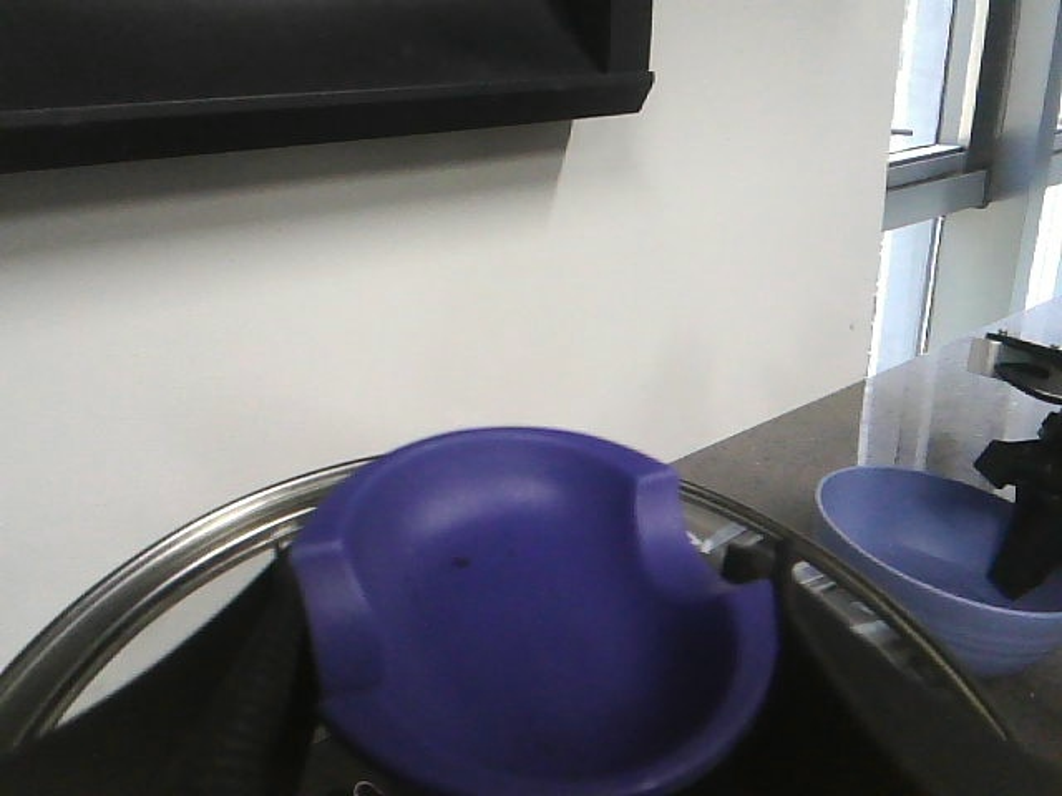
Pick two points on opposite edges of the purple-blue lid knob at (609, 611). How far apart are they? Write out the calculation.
Physical size: about 5.5 cm
Edge pixels: (306, 611), (775, 611)
Size in pixels = 775 - 306 = 469 px
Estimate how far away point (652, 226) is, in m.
0.594
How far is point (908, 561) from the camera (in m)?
0.536
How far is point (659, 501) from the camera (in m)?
0.114
